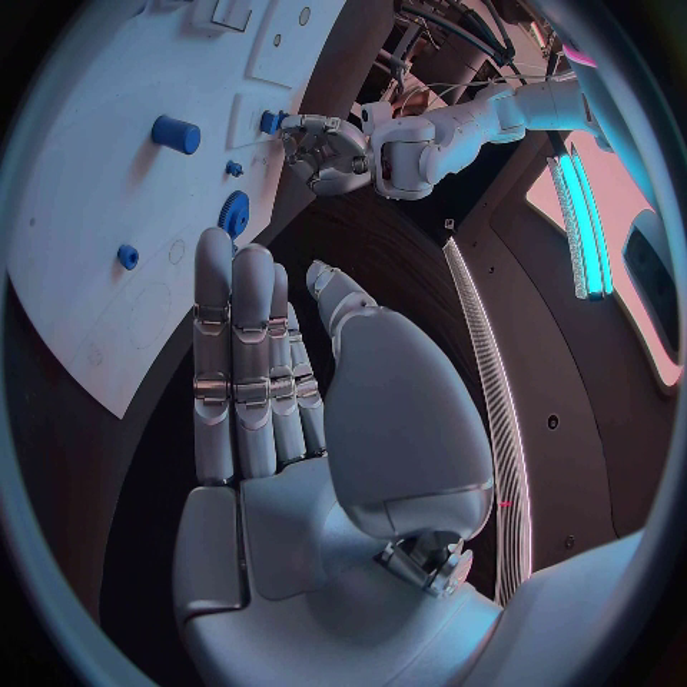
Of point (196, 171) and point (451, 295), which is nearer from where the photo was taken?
point (196, 171)

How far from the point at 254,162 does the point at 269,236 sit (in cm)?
26.7

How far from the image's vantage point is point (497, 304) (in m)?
1.623

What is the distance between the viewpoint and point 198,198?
0.485 feet

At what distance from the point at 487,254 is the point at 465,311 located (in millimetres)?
669

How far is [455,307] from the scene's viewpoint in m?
2.025

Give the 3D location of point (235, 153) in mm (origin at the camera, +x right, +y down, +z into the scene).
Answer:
(-120, -178, 164)

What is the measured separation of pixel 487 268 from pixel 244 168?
8.579ft

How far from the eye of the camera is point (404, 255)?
1.809 metres

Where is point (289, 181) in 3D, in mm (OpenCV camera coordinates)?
(-117, -312, 393)

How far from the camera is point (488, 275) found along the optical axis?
182.1 centimetres

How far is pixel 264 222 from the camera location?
1.176 feet

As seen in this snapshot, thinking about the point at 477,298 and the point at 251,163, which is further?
the point at 477,298

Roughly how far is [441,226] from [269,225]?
3161 mm

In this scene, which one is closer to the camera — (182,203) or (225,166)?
(182,203)

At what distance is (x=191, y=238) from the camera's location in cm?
16.7

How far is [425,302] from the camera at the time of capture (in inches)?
64.97

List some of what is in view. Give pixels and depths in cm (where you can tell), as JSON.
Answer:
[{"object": "peg", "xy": [178, 133]}, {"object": "gear", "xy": [234, 215], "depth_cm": 21.5}]
